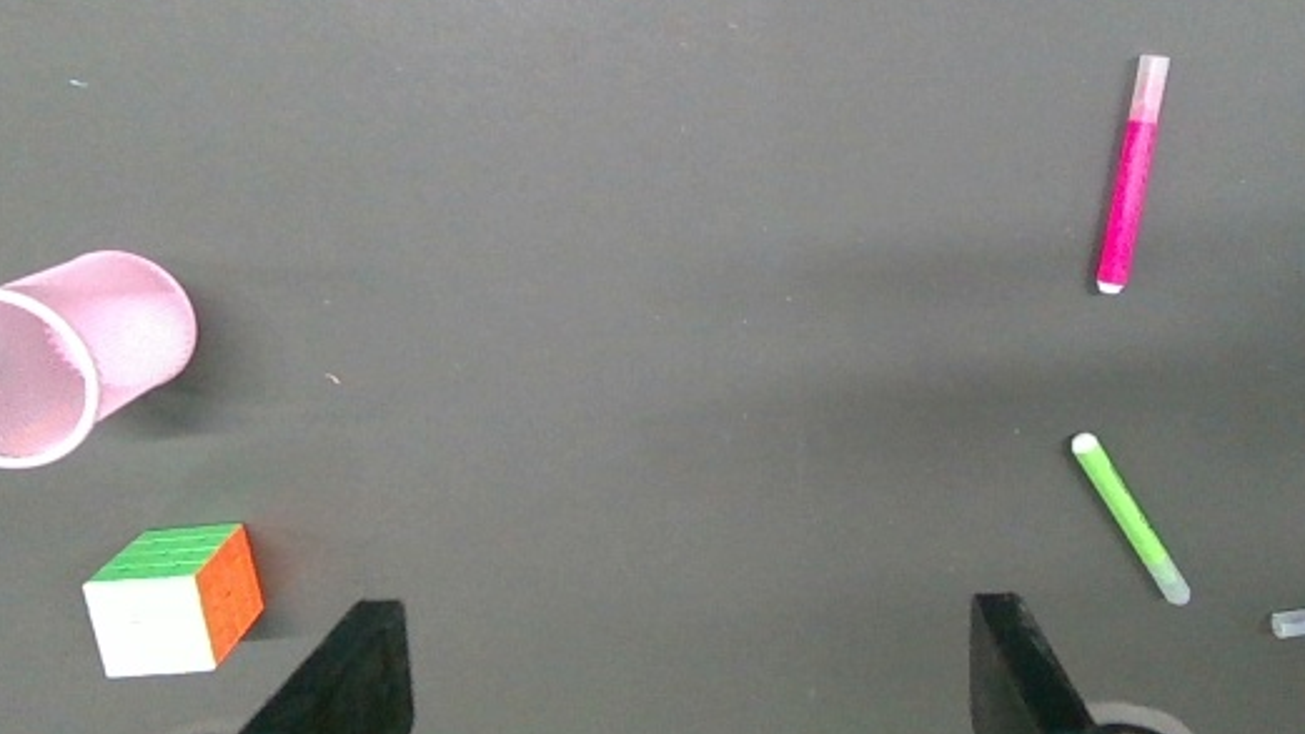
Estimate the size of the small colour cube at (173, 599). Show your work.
Physical size ≈ 8.6 cm
Edges: (157, 529), (190, 671)
Size in pixels = √((190 - 157)² + (671 - 529)²) = 146 px
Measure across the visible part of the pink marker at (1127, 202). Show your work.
Physical size ≈ 13.0 cm
Edges: (1109, 295), (1156, 59)
Size in pixels = √((1156 - 1109)² + (295 - 59)²) = 241 px
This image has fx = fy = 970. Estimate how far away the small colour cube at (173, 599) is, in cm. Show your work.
Distance = focal length × physical size / size in pixels = 970 × 8.6 / 146 = 57.1 cm
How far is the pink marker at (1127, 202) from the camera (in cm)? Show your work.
Distance = focal length × physical size / size in pixels = 970 × 13.0 / 241 = 52.3 cm
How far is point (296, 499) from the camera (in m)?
0.58
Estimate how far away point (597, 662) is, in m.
0.61
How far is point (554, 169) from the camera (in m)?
0.53
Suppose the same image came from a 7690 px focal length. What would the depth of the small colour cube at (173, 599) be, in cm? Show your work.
Distance = focal length × physical size / size in pixels = 7690 × 8.6 / 146 = 453.0 cm
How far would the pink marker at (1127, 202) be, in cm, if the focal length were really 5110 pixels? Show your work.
Distance = focal length × physical size / size in pixels = 5110 × 13.0 / 241 = 275.6 cm
